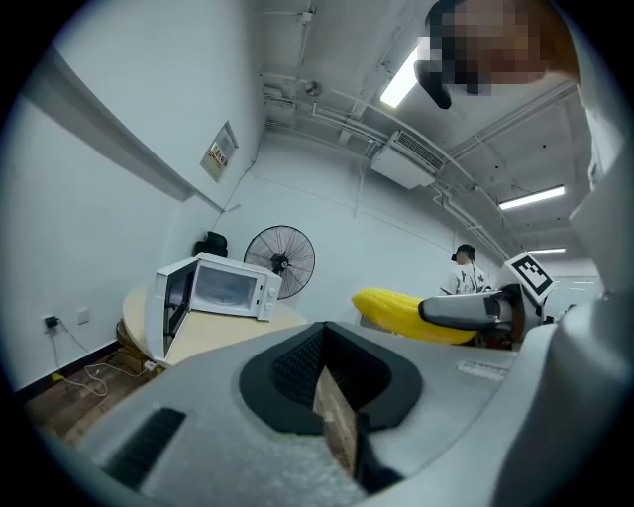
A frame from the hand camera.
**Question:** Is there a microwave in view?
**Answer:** yes

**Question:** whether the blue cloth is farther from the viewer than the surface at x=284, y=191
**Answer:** not in frame

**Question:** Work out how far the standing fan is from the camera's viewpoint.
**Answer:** 1.53 metres

